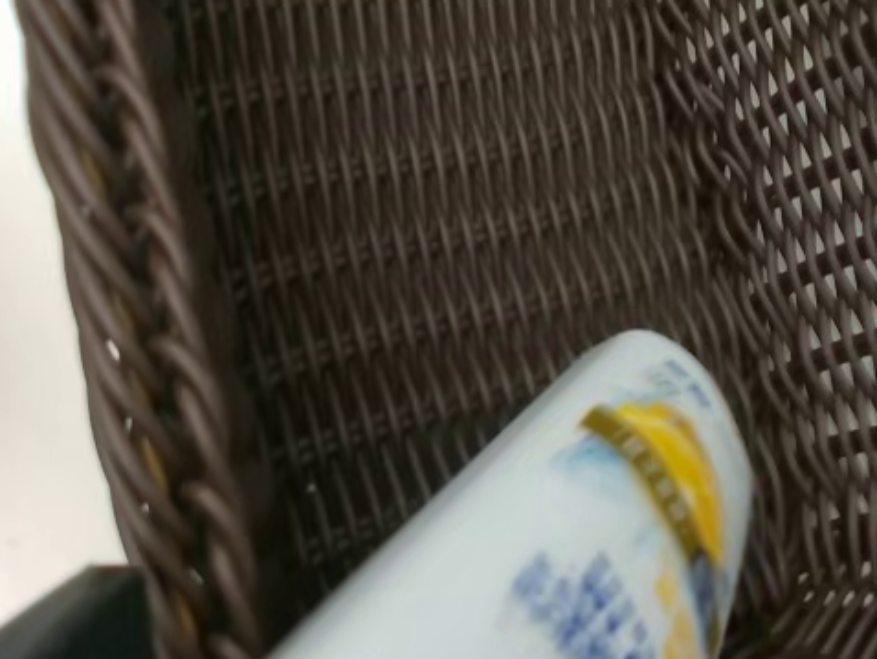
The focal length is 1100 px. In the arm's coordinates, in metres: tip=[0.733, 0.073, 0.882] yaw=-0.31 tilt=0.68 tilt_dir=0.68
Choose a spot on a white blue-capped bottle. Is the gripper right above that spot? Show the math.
White blue-capped bottle: at (562, 553)
Going straight down, the gripper lands at: (450, 599)
Offset right in the picture ≈ 0.022 m
Offset up in the picture ≈ 0.006 m
Picture right, in the arm's axes = (cos(yaw), sin(yaw)) = (cos(-0.31), sin(-0.31)) = (0.952, -0.305)
Picture up, in the arm's axes = (-sin(yaw), cos(yaw)) = (0.305, 0.952)
Move = offset right * picture right + offset up * picture up = 0.022 * (0.952, -0.305) + 0.006 * (0.305, 0.952) = (0.023, -0.001) m
Target = tip + move = (0.733, 0.073) + (0.023, -0.001) = (0.756, 0.072) m
Length of the move = sqrt(0.023^2 + (-0.001)^2) = 0.023 m
Lined up (within 0.02 m)? 0.023 >= 0.02, so no
